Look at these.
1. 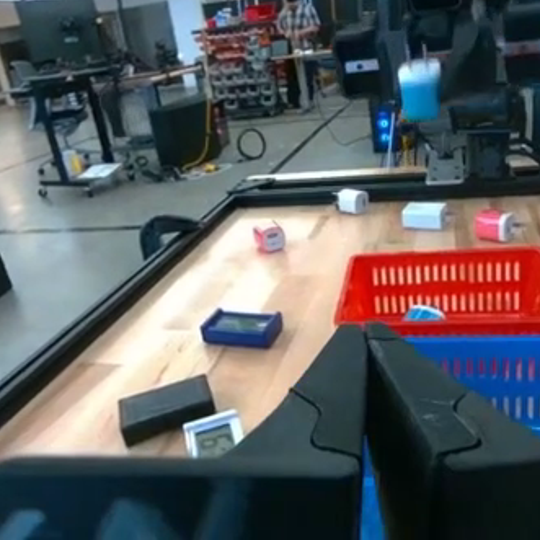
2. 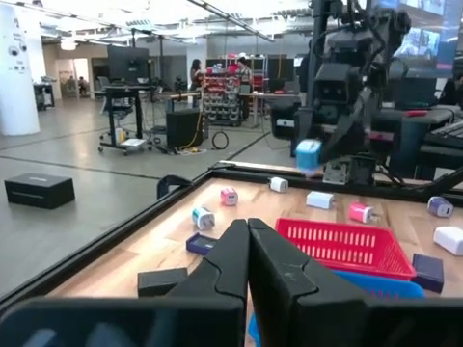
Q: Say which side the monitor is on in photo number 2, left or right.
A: left
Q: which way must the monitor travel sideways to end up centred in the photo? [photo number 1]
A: right
